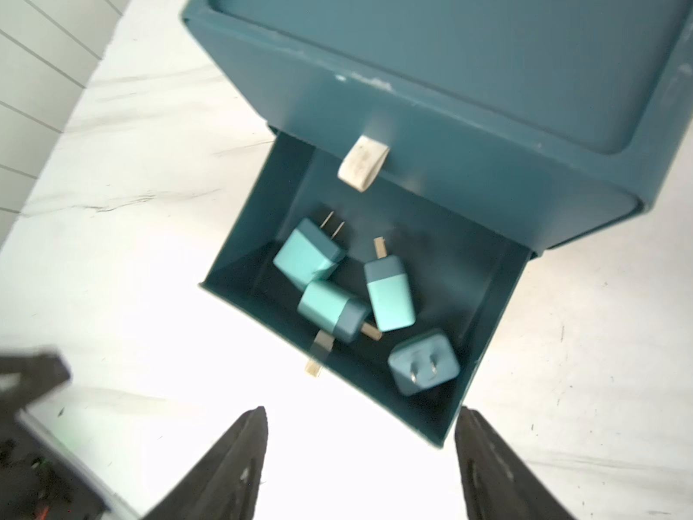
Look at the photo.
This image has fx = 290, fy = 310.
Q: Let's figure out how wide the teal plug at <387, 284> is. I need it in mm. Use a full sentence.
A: The estimated width of the teal plug at <387, 284> is 32 millimetres.
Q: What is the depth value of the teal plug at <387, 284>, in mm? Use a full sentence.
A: The depth of the teal plug at <387, 284> is 226 millimetres.
